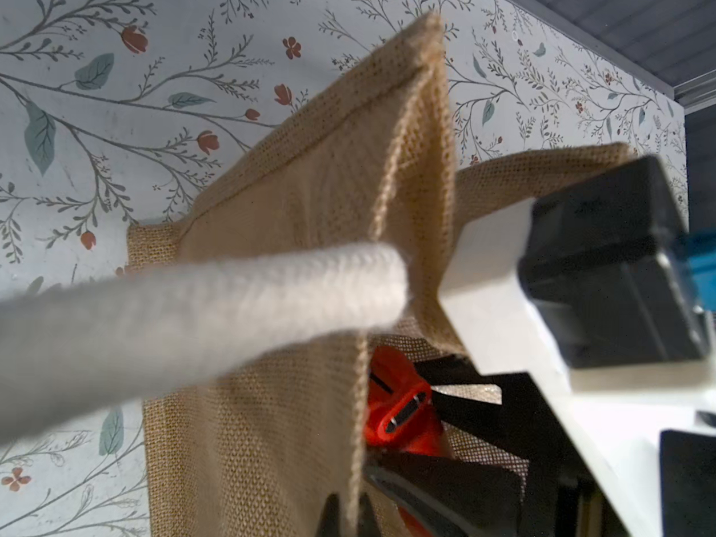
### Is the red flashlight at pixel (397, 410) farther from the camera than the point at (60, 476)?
No

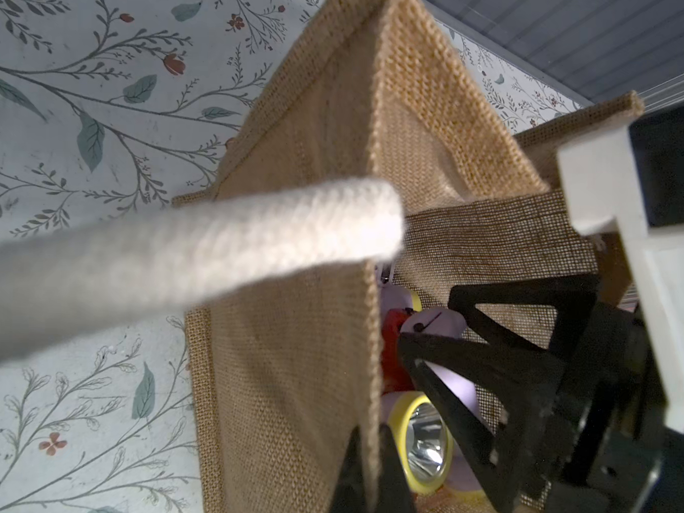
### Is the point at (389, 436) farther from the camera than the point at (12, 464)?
No

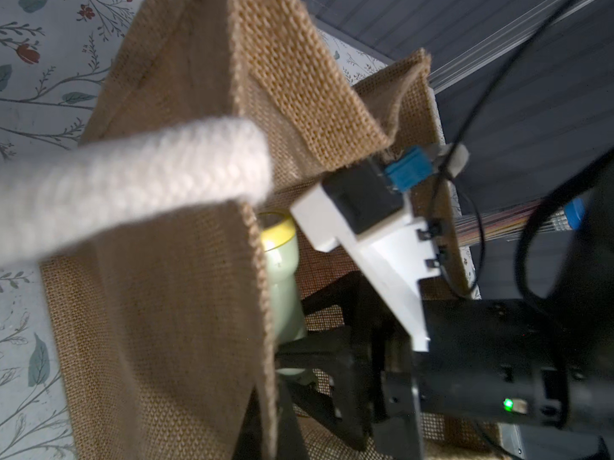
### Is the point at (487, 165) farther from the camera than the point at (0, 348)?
Yes

